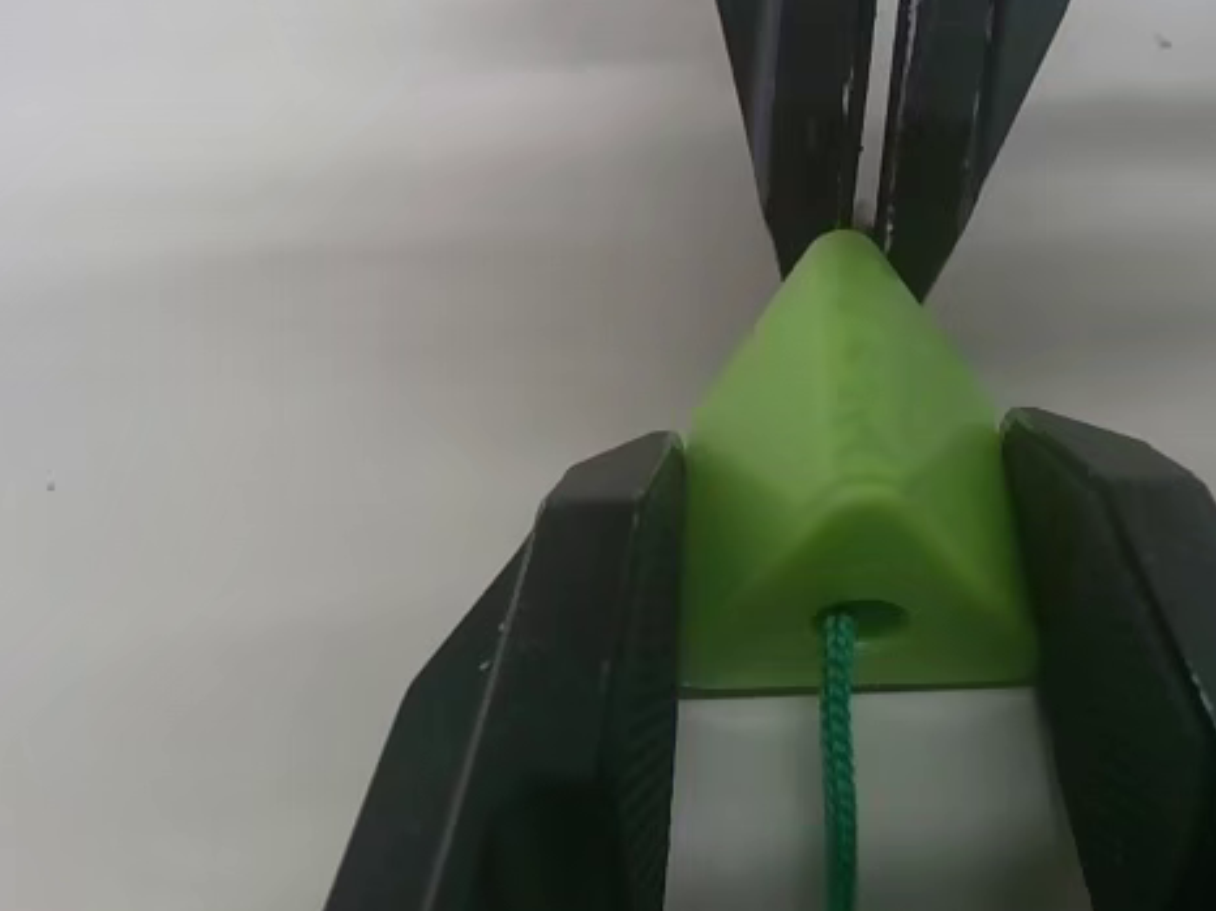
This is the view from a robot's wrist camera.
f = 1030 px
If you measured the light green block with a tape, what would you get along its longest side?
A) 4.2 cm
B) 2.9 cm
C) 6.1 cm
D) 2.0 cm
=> A
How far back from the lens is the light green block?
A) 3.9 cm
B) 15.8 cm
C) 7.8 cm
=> C
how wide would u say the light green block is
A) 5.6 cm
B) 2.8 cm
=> B
